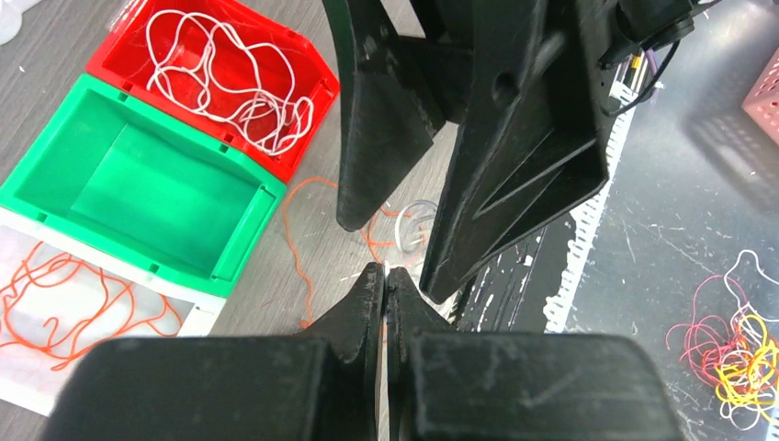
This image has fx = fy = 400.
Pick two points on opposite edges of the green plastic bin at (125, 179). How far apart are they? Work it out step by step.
Actual size ≈ 11.8 cm
Opposite edges: (110, 253), (177, 121)
Apparent size = √((177 - 110)² + (253 - 121)²) = 148 px
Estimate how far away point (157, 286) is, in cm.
31.3
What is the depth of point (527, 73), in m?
0.10
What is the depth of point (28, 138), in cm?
37.1
